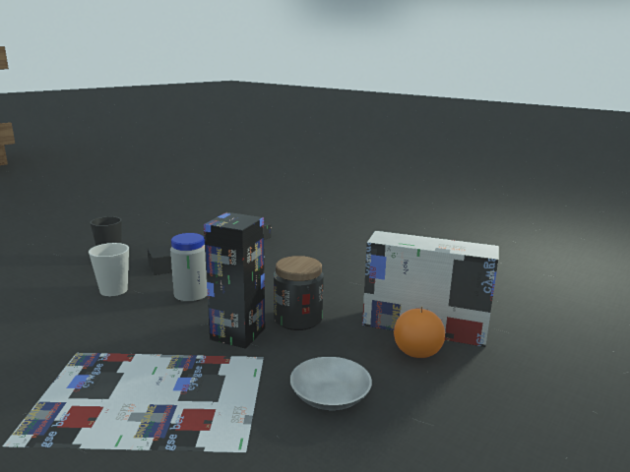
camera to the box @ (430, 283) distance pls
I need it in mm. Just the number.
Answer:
884
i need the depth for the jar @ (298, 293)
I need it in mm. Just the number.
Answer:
899
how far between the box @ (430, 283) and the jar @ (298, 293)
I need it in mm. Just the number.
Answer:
219
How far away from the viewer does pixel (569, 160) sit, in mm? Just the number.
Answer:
2379
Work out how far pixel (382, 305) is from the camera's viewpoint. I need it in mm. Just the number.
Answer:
924
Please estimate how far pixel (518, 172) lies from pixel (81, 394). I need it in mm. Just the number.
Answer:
1854
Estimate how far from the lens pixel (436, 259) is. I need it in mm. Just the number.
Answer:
867
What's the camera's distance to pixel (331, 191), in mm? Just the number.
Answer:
1808
